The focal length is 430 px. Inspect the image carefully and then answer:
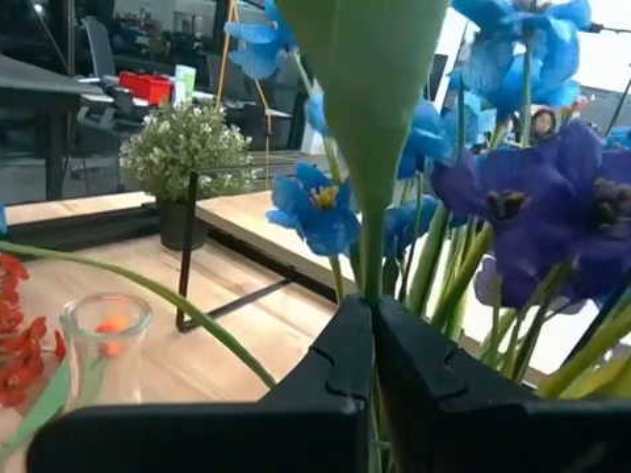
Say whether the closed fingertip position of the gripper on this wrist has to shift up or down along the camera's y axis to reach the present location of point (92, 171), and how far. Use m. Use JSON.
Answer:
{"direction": "up", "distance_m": 0.491}

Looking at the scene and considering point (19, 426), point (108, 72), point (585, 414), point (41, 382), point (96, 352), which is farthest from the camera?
point (108, 72)

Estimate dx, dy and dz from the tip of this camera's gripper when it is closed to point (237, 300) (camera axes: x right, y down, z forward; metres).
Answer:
(-0.116, 0.063, 0.445)

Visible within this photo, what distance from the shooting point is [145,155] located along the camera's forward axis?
0.575m

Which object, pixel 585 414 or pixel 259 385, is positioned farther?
pixel 259 385

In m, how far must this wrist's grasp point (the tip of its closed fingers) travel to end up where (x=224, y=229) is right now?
0.313

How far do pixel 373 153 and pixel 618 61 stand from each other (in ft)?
12.200

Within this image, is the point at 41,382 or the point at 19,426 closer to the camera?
the point at 19,426

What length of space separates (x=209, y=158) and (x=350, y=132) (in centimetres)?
51.1

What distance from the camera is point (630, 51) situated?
283.7 centimetres

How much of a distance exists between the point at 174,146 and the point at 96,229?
18.6 centimetres

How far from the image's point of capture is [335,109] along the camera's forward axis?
9.0 cm

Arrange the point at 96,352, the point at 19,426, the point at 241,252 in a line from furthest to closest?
the point at 241,252 → the point at 19,426 → the point at 96,352

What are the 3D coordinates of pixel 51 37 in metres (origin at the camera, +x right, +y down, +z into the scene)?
(-1.875, -1.420, 3.099)

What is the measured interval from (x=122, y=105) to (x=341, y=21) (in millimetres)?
2338

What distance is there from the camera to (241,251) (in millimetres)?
685

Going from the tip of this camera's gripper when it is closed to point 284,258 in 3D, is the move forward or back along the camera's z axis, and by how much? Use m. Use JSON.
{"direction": "forward", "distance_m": 0.258}

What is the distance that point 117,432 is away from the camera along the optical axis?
0.118 ft

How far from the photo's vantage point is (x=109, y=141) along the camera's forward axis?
324.9 cm

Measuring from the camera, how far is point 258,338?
19.29 inches

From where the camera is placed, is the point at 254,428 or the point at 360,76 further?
the point at 360,76

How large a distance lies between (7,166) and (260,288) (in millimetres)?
3273

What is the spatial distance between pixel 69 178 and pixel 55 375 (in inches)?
120.38

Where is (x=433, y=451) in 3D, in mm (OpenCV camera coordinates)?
(17, 31, 61)

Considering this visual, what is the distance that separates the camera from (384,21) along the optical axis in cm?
8.2

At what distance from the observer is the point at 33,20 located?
300.9 cm

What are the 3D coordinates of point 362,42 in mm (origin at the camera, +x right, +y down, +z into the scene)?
(9, -38, 84)
